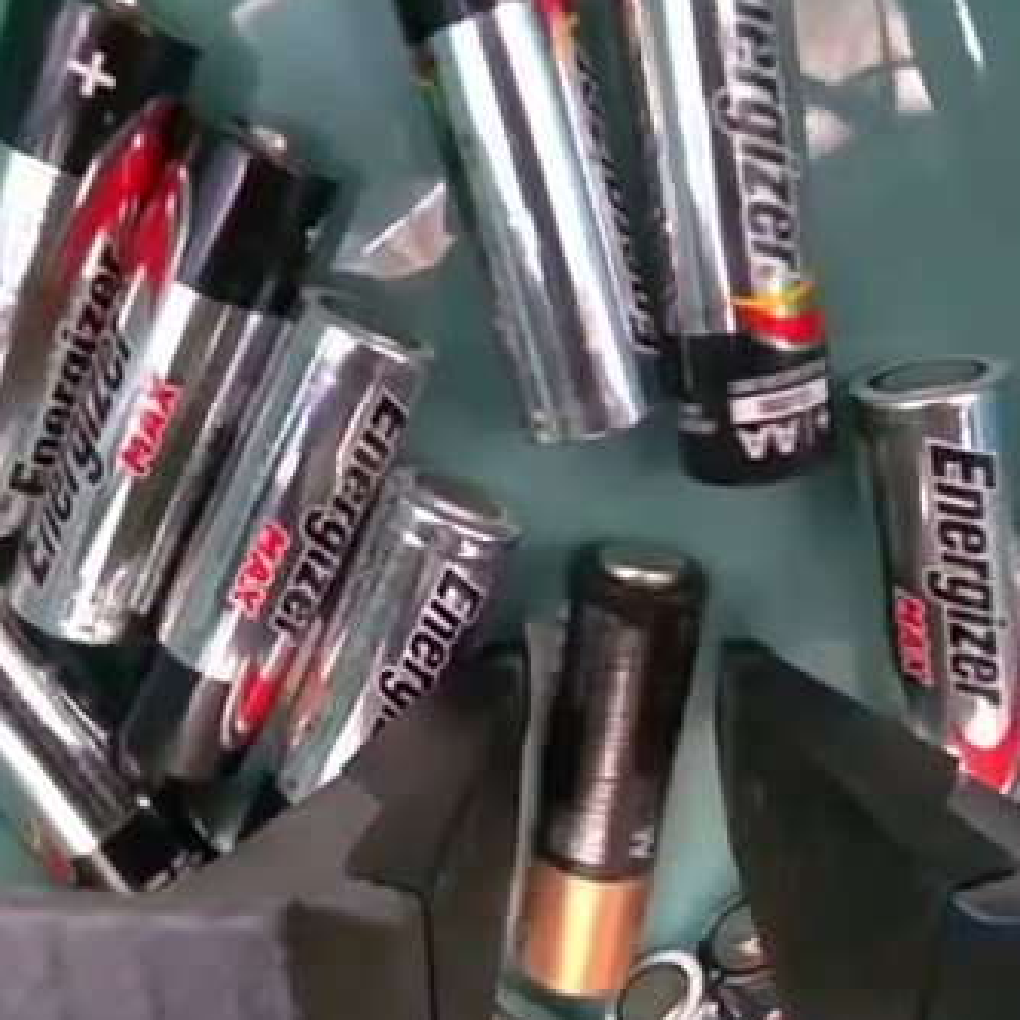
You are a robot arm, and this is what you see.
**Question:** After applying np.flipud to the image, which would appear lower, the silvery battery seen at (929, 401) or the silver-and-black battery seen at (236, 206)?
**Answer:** The silver-and-black battery

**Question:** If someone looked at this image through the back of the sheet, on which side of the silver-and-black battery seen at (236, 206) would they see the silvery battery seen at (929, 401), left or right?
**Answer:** Left

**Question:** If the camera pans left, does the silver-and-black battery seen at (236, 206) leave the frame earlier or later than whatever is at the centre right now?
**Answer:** Later

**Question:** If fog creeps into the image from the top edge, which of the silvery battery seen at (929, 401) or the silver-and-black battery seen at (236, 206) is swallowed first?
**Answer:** The silver-and-black battery

